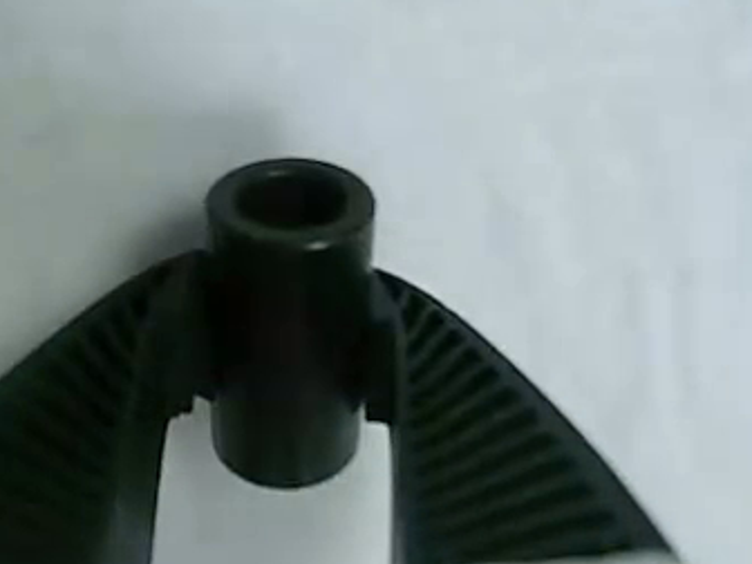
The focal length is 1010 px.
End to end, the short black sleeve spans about 4.0cm.
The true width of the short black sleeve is 2.3cm.
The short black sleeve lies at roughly 11.7cm from the camera.
